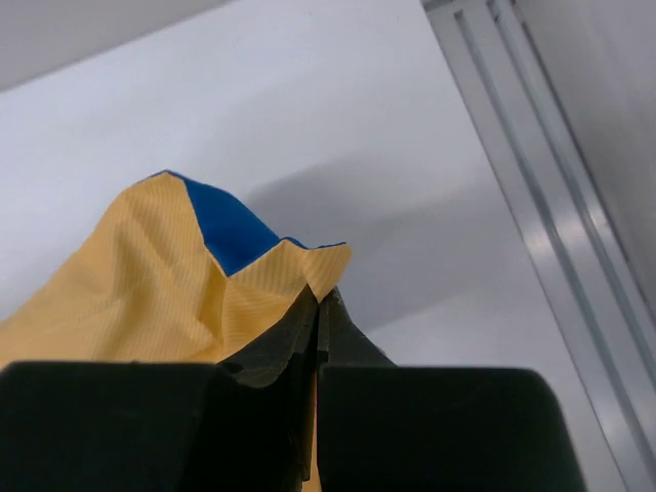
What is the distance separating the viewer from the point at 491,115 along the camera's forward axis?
0.34 m

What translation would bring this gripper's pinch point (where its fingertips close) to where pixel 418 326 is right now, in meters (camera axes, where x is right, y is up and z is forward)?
(0.069, -0.045, 0.161)

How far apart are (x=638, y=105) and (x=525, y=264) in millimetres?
140

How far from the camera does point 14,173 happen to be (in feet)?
1.09

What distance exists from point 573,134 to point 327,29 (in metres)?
0.23

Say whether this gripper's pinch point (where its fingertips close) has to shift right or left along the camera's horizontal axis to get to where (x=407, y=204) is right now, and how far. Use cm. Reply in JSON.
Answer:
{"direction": "right", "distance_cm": 6.1}

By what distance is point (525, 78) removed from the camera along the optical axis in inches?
13.49

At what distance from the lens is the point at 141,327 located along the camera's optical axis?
11.03 inches

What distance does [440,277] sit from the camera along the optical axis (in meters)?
0.31

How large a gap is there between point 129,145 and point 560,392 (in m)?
0.39

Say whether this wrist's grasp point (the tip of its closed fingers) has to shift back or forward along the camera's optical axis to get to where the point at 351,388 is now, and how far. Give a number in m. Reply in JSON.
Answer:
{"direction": "back", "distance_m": 0.117}

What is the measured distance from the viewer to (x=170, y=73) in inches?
13.17

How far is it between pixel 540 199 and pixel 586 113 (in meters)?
0.08

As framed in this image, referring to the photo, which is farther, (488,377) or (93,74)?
(93,74)

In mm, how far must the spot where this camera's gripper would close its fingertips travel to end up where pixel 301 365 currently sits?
70

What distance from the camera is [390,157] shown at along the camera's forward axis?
323 millimetres

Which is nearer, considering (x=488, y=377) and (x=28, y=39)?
(x=488, y=377)

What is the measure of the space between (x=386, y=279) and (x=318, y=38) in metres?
0.21

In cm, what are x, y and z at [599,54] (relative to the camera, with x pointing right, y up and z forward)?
(20.1, 14.5, 30.6)

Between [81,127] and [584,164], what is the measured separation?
1.419ft

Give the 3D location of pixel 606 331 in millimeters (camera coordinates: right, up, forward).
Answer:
(215, -71, 317)

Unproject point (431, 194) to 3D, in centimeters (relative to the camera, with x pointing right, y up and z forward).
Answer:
(7.4, 3.9, 31.9)

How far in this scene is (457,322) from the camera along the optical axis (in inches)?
12.19

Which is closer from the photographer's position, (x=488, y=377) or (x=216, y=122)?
(x=488, y=377)

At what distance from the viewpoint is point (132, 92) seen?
0.33 meters
